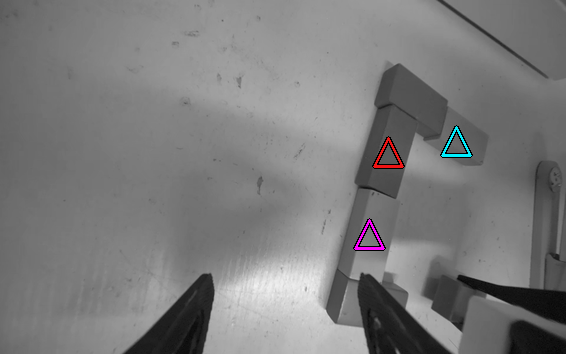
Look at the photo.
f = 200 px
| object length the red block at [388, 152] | 6 centimeters |
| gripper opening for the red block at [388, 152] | 3 centimeters |
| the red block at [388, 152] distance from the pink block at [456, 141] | 8 centimeters |
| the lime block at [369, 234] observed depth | 14 centimeters |
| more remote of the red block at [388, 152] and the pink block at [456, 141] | The pink block |
